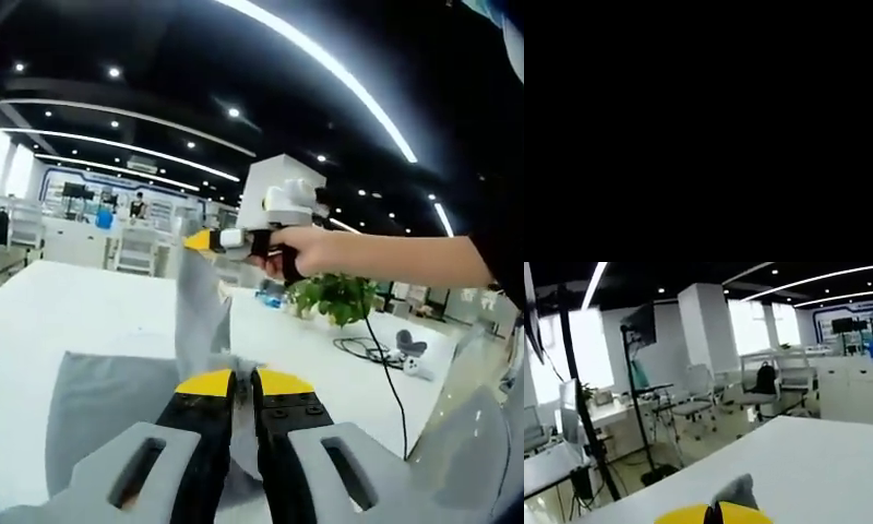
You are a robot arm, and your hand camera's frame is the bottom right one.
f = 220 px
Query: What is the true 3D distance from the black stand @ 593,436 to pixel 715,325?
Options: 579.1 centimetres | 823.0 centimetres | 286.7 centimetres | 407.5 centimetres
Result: 407.5 centimetres
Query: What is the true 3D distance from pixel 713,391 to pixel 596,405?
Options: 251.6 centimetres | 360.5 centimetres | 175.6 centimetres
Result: 175.6 centimetres
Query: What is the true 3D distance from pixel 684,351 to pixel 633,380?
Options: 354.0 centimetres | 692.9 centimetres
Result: 354.0 centimetres
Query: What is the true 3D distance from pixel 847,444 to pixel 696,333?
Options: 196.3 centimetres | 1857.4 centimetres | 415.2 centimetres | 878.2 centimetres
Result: 415.2 centimetres
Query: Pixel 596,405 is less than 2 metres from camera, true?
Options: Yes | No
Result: No
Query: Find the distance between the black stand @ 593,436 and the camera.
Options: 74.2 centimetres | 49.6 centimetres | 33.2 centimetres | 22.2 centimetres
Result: 74.2 centimetres
